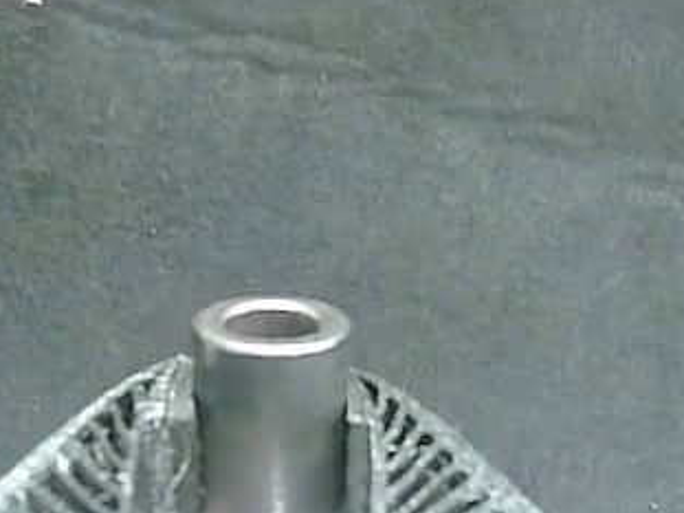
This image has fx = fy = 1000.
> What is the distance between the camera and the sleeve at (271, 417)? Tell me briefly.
The depth of the sleeve at (271, 417) is 0.120 metres.
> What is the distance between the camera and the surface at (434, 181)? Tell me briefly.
The depth of the surface at (434, 181) is 0.280 metres.
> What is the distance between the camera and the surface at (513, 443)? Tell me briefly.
The depth of the surface at (513, 443) is 0.273 metres.
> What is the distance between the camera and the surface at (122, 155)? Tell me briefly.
The depth of the surface at (122, 155) is 0.269 metres.
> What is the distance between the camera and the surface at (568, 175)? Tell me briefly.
The depth of the surface at (568, 175) is 0.286 metres.
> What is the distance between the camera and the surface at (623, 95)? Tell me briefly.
The depth of the surface at (623, 95) is 0.291 metres.
